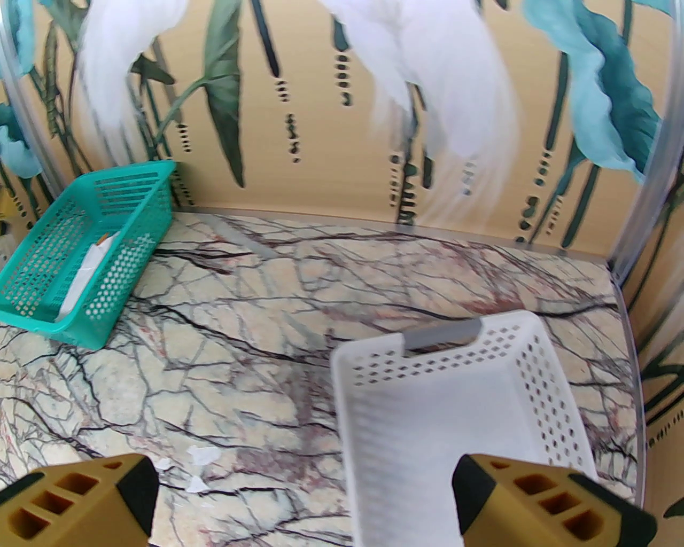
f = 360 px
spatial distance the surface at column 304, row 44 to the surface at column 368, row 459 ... 476 mm.
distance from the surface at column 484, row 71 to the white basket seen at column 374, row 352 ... 352 mm.
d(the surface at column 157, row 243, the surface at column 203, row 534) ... 433 mm.
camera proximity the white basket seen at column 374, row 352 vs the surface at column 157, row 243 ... The white basket seen at column 374, row 352.
